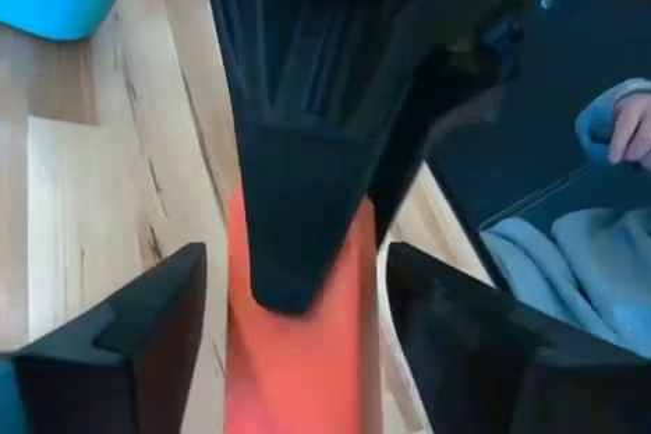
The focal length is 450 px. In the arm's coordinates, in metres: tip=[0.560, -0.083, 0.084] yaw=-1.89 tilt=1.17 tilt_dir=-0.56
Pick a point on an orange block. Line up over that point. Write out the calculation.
Orange block: at (301, 359)
Going straight down, the gripper lands at: (301, 265)
Gap right in the picture: about 0.000 m
Gap up in the picture: about -0.023 m
Picture right, in the arm's axes = (cos(yaw), sin(yaw)) = (cos(-1.89), sin(-1.89)) = (-0.314, -0.949)
Picture up, in the arm's axes = (-sin(yaw), cos(yaw)) = (0.949, -0.314)
Move = gap right * picture right + gap up * picture up = 0.000 * (-0.314, -0.949) + (-0.023) * (0.949, -0.314) = (-0.022, 0.007) m
Goal = tip + move = (0.560, -0.083) + (-0.022, 0.007) = (0.538, -0.076) m
Distance to move = sqrt((-0.022)^2 + 0.007^2) = 0.023 m
Lined up before the move (within 0.02 m)? 0.023 >= 0.02, so no
